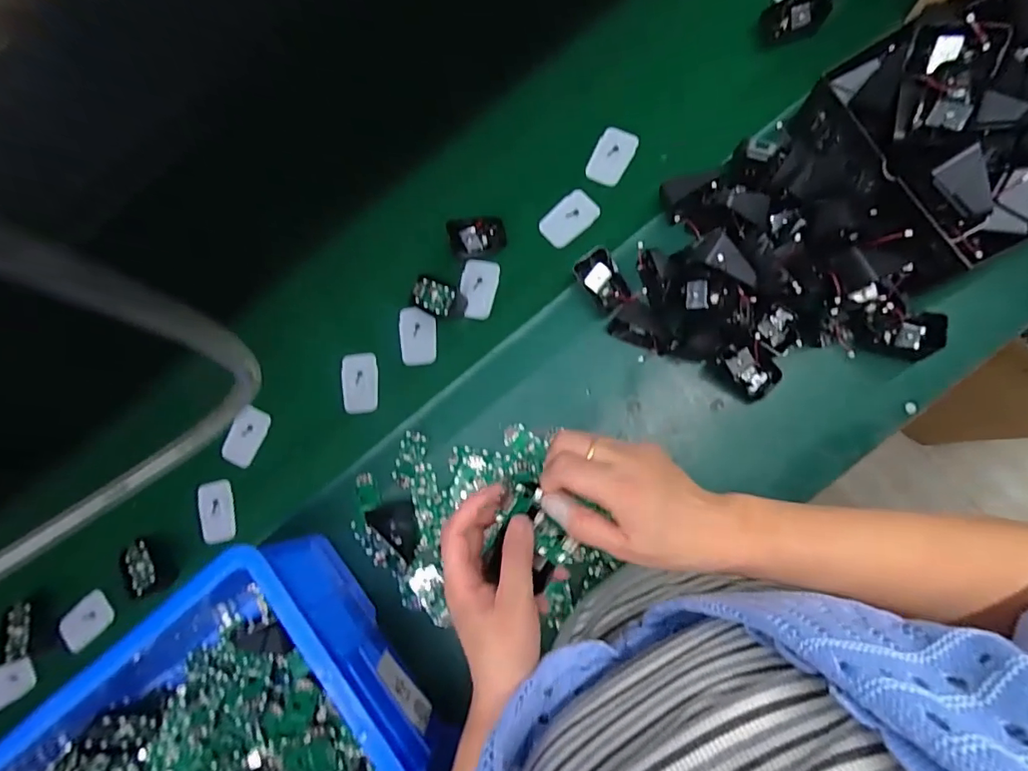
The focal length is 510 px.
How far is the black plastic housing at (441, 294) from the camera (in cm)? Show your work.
Edges: (412, 287), (464, 311)
Physical size ≈ 6.9 cm
Size in pixels = √((464 - 412)² + (311 - 287)²) = 57 px
Distance = focal length × physical size / size in pixels = 510 × 6.9 / 57 = 61.7 cm
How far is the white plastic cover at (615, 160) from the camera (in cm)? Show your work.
Edges: (625, 131), (598, 184)
Physical size ≈ 7.3 cm
Size in pixels = √((625 - 598)² + (184 - 131)²) = 59 px
Distance = focal length × physical size / size in pixels = 510 × 7.3 / 59 = 63.1 cm
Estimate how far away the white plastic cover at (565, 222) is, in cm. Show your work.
Edges: (546, 240), (591, 198)
Physical size ≈ 7.5 cm
Size in pixels = √((591 - 546)² + (240 - 198)²) = 62 px
Distance = focal length × physical size / size in pixels = 510 × 7.5 / 62 = 61.7 cm
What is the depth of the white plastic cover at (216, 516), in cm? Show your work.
Edges: (214, 481), (221, 544)
Physical size ≈ 7.8 cm
Size in pixels = √((221 - 214)² + (544 - 481)²) = 63 px
Distance = focal length × physical size / size in pixels = 510 × 7.8 / 63 = 63.1 cm
